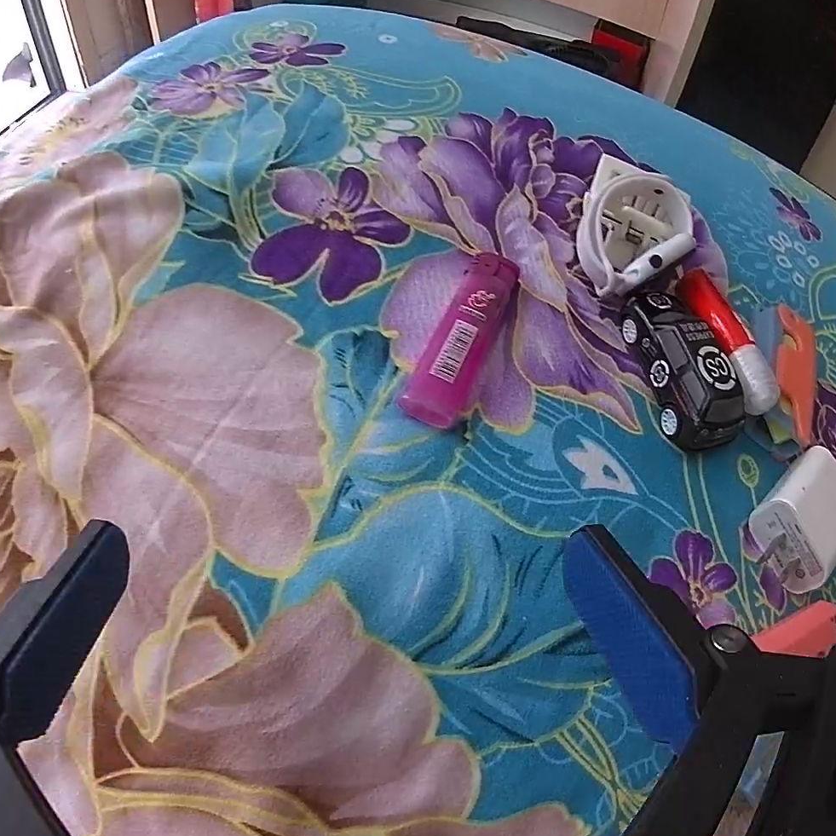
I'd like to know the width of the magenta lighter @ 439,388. 0.8 in
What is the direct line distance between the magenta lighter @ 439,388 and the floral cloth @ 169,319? 4.0 in
